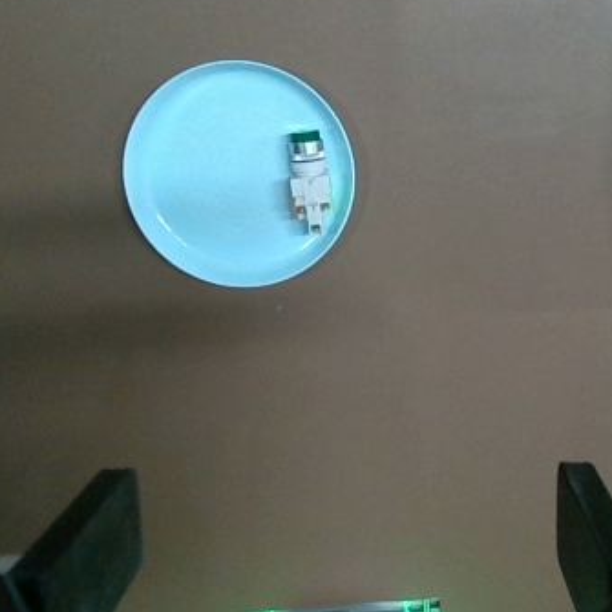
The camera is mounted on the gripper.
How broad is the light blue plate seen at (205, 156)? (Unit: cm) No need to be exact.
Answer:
Approximately 19 centimetres.
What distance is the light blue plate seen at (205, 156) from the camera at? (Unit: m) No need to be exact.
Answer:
Looks like 0.58 metres.
